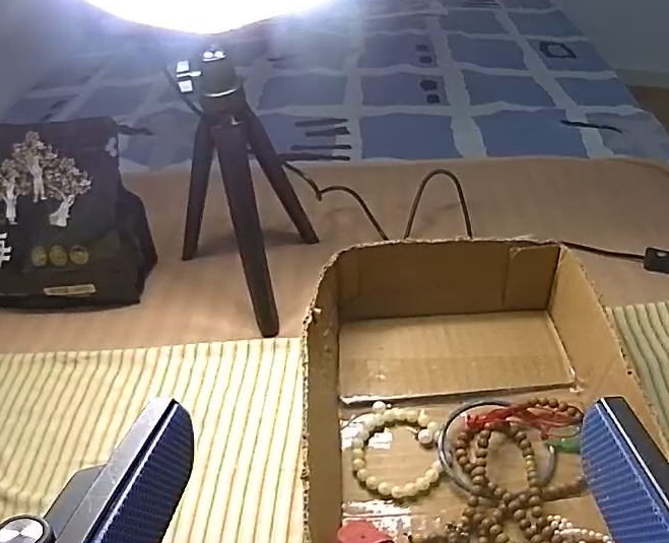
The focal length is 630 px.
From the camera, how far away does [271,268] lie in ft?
1.714

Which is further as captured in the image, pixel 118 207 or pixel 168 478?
pixel 118 207

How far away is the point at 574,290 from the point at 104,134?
356 mm

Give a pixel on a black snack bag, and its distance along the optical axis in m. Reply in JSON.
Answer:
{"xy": [26, 213], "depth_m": 0.460}

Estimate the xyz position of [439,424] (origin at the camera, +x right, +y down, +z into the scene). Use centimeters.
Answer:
(6.3, 9.4, 37.0)

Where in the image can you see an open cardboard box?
(321,378)

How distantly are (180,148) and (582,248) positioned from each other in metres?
0.469

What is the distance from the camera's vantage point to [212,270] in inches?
20.58

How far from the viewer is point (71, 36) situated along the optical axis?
1.138 m

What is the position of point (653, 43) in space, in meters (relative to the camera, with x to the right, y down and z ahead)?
(0.911, -0.655, 1.545)

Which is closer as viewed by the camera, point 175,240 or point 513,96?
point 175,240

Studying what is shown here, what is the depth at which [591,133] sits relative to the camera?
2.306ft

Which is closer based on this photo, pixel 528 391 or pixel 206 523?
pixel 206 523

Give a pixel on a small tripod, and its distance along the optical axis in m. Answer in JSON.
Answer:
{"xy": [239, 213], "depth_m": 0.441}

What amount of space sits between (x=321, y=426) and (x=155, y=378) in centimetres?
14.7

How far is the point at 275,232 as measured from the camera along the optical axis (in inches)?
22.15

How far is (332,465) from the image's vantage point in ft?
1.095

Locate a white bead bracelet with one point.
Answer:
(396, 460)

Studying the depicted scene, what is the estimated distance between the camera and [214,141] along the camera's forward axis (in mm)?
453

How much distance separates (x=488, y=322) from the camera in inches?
17.11

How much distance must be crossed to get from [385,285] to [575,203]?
9.66 inches
